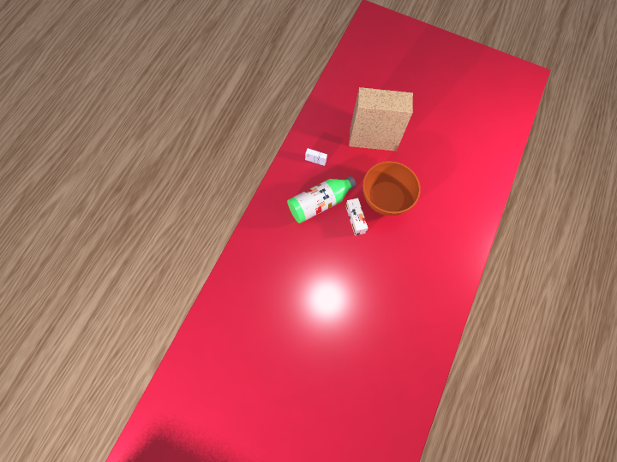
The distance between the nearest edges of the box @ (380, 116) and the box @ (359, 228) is 0.164m.
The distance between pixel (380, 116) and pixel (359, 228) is 0.270m.
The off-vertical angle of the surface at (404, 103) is 90 degrees.
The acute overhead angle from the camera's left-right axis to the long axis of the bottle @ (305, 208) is 30 degrees.
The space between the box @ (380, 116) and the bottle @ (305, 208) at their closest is 0.107m.
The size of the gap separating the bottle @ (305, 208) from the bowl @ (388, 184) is 0.019m.
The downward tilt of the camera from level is 69 degrees.
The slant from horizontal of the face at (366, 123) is 90 degrees.
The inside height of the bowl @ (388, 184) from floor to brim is 0.060m.
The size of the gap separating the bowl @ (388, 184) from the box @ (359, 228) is 0.015m.
